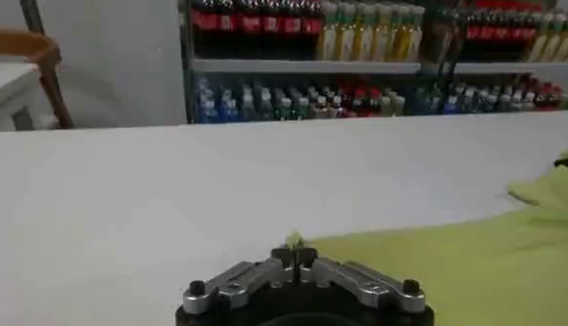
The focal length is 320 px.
Seen from the camera, which is farther off, the point at 200,47 or the point at 471,78?
the point at 471,78

How far is the point at 471,78 located from the point at 436,164? (in millimetres) A rough figure will do.
It's about 1513 mm.

Which is nearer to us in this shot, the point at 186,186 or the point at 392,67?
I'd say the point at 186,186.

Does the point at 71,111 sit beyond the 2600 mm mark from the camera? Answer yes or no.
no

Depth reading at the point at 48,241? (in millimetres) A rough figure will do.
About 242 mm.

Please tell me the depth of the point at 436,164 as seen from the camera. (in millimetres) A rough figure will do.
Roughly 402 mm.

How far is the point at 200,47 away from the point at 392,67? (in millimetres) A rough figure will do.
Estimated: 732 mm.

